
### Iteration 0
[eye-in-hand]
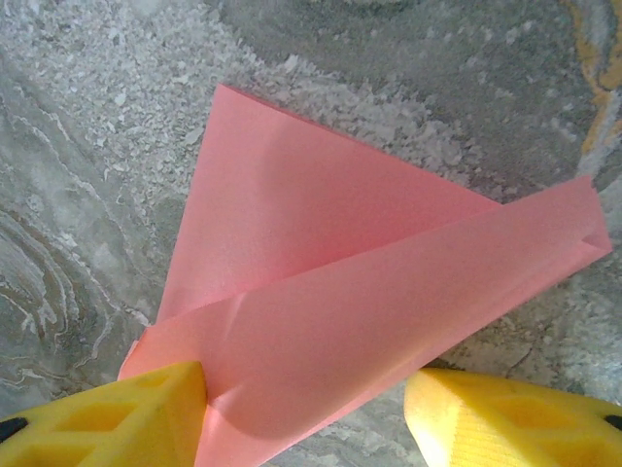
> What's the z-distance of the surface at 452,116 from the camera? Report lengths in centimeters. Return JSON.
{"result_cm": 7.2}
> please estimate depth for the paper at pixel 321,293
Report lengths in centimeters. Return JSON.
{"result_cm": 8.2}
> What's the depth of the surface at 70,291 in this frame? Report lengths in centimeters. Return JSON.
{"result_cm": 12.1}
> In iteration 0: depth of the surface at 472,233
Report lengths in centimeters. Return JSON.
{"result_cm": 6.9}

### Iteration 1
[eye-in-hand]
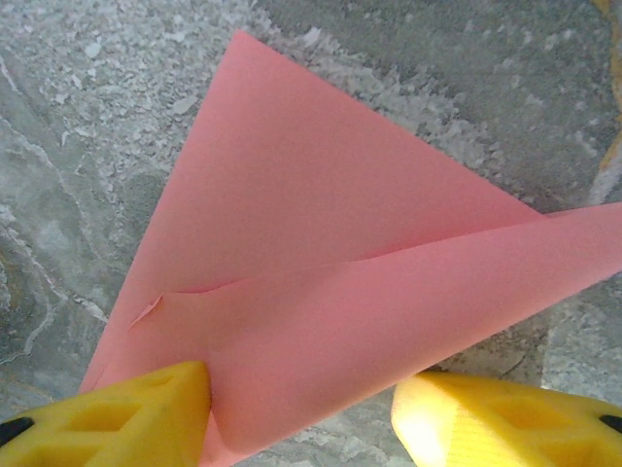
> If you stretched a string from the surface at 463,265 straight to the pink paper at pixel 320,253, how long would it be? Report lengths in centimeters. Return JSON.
{"result_cm": 2.8}
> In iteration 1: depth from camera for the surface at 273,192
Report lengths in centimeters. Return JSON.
{"result_cm": 7.8}
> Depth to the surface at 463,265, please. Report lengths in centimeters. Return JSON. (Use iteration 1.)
{"result_cm": 7.1}
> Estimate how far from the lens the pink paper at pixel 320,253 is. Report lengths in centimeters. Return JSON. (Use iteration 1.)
{"result_cm": 7.8}
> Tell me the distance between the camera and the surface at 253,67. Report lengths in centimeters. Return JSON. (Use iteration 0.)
{"result_cm": 8.2}
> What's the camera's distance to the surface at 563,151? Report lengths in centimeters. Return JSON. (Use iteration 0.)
{"result_cm": 6.8}
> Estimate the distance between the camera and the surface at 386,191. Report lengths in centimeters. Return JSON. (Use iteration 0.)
{"result_cm": 7.7}
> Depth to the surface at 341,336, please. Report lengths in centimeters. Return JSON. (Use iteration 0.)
{"result_cm": 8.0}
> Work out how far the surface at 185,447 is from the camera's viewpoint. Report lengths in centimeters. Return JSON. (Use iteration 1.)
{"result_cm": 7.7}
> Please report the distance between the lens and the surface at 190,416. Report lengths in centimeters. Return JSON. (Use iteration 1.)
{"result_cm": 8.0}
